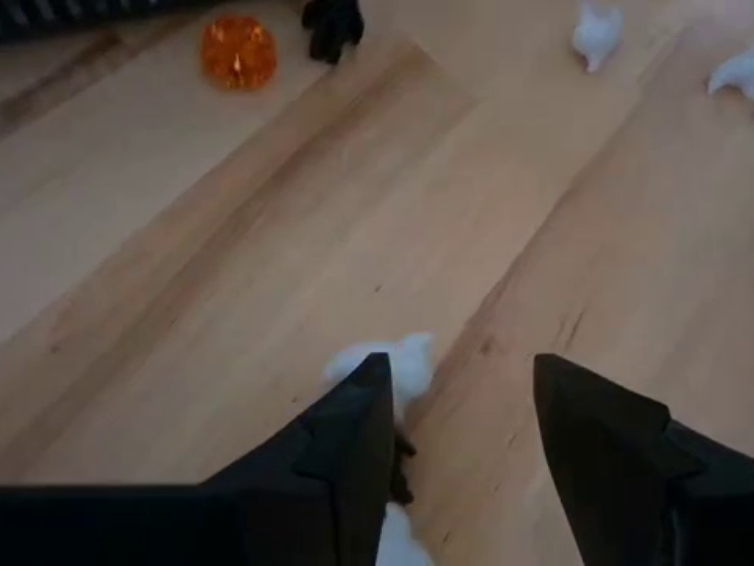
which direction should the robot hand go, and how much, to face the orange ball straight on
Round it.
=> In its own frame, the gripper should go toward the orange ball by 7 centimetres left and 7 centimetres up.
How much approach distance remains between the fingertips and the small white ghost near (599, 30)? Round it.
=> The forward offset of the small white ghost near (599, 30) from the gripper's fingertips along the gripper's axis is 14 centimetres.
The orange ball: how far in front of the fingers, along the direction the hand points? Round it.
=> For the fingertips to be even with the orange ball, the arm must advance 8 centimetres.
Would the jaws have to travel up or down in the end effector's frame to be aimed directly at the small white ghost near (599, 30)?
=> For pointing at the small white ghost near (599, 30), the required vertical shift in the gripper's own frame is up.
